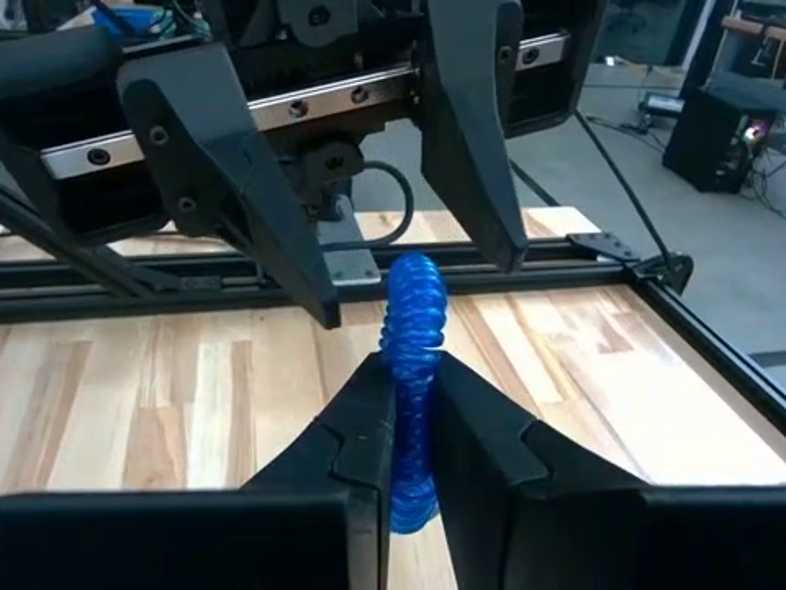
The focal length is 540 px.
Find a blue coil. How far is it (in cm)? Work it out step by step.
Position in the image: (411, 369)
Endpoints: (404, 533), (416, 253)
Apparent size = sqrt((416 - 404)**2 + (533 - 253)**2) = 280 px
Real size ~ 5.3 cm
Distance = focal length * real size / apparent size = 540 * 5.3 / 280 = 10.2 cm
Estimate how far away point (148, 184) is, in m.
0.175
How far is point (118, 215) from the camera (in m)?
0.172
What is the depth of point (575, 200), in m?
2.800
